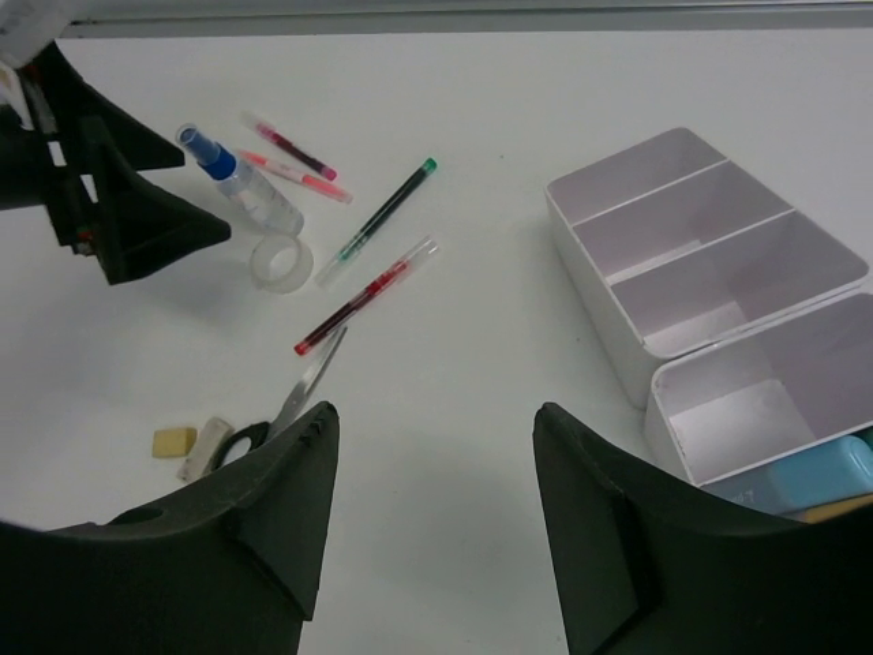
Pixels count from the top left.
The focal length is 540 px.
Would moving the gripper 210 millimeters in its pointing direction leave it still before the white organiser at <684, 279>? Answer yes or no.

no

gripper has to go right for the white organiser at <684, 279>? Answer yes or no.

yes

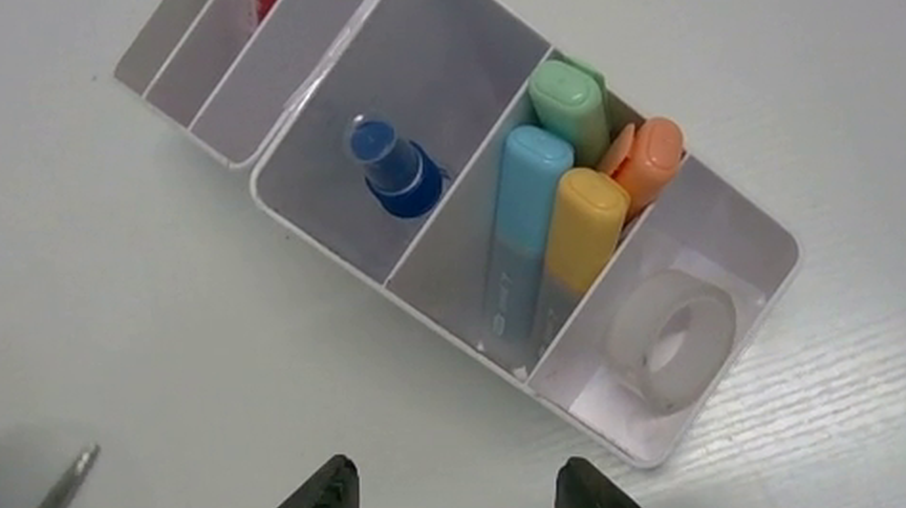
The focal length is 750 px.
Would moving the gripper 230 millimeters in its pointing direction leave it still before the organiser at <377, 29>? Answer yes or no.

no

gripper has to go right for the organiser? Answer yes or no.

no

